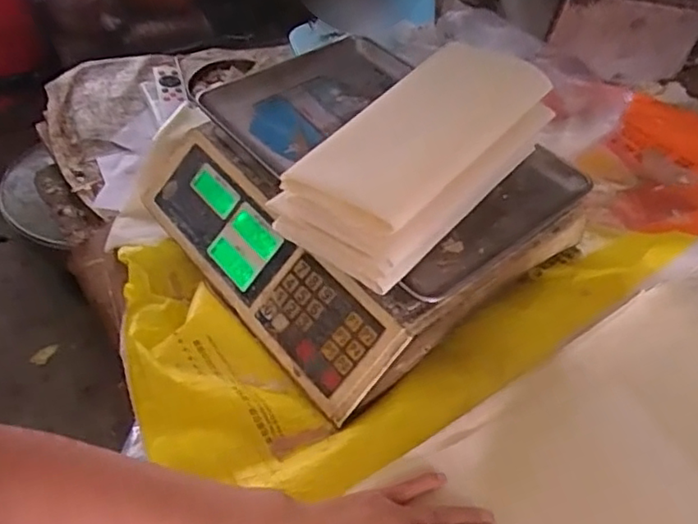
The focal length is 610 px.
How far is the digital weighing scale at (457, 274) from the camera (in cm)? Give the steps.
Edges: (251, 332), (543, 104)
Actual size ~ 36.6 cm
Size in pixels = sqrt((543 - 251)**2 + (332 - 104)**2) = 370 px
Depth = focal length * actual size / size in pixels = 610 * 36.6 / 370 = 60.3 cm
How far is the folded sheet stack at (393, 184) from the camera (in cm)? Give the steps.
Edges: (314, 255), (517, 57)
Actual size ~ 24.3 cm
Size in pixels = sqrt((517 - 314)**2 + (255 - 57)**2) = 284 px
Depth = focal length * actual size / size in pixels = 610 * 24.3 / 284 = 52.2 cm
